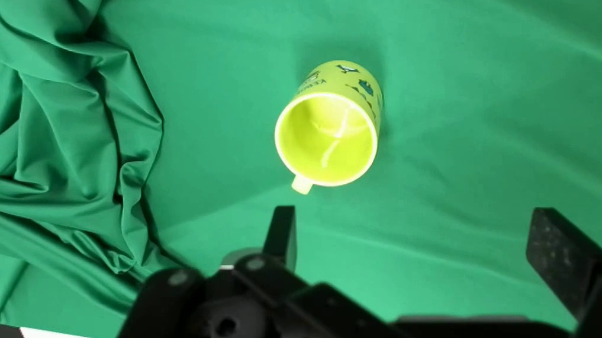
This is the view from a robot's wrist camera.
Query: Is the point at (286,113) nearer than 18 cm to the camera or not? Reply YES or NO.
Result: NO
Query: I'm trying to tell which is farther from the camera, the point at (538,158) or the point at (253,291).
Result: The point at (538,158)
Query: how about the point at (142,222), is it farther than 80 cm from the camera
Reply YES or NO.
Result: NO
Query: Which has the larger depth value, the point at (556,150) or the point at (47,329)?
Result: The point at (47,329)
Query: Estimate the distance from the camera to the point at (308,70).
Result: 43.5 cm
Query: Quick check: how far is the point at (253,291) from the point at (286,113)?
Result: 26.3 cm
